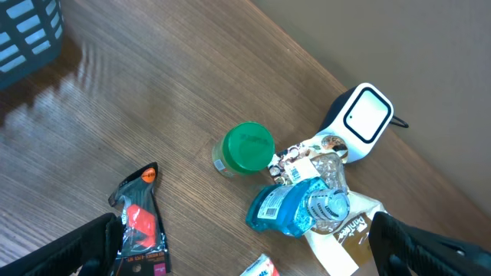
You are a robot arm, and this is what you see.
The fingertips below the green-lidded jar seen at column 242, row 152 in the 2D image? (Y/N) Y.
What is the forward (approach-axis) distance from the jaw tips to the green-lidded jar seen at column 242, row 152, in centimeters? 20.5 cm.
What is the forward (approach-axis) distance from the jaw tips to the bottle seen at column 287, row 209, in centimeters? 14.7 cm.
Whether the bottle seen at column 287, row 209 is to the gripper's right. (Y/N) Y.
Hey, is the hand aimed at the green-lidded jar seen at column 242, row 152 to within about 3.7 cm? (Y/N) N.
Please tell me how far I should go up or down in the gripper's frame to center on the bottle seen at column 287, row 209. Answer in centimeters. 12.4 cm down.
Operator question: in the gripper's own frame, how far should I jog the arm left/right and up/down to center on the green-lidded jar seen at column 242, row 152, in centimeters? 0.4 cm left and 8.2 cm down.
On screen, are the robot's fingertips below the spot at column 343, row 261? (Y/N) N.
